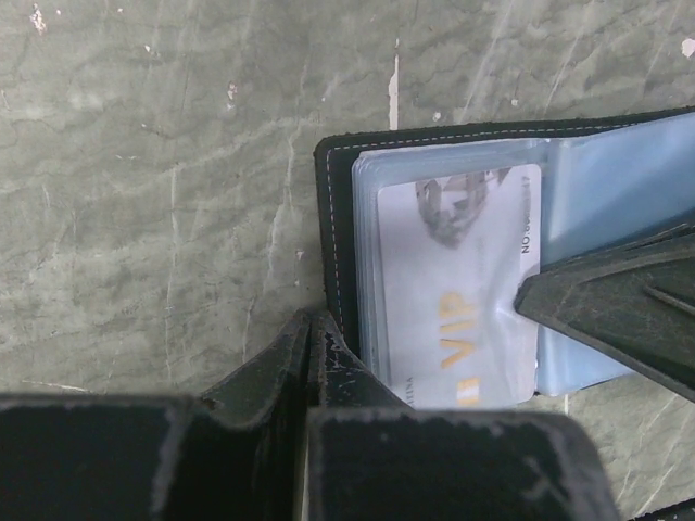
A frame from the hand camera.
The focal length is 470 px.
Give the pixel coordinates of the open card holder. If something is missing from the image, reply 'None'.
(x=338, y=217)
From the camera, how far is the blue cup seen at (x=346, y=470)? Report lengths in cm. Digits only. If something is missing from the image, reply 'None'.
None
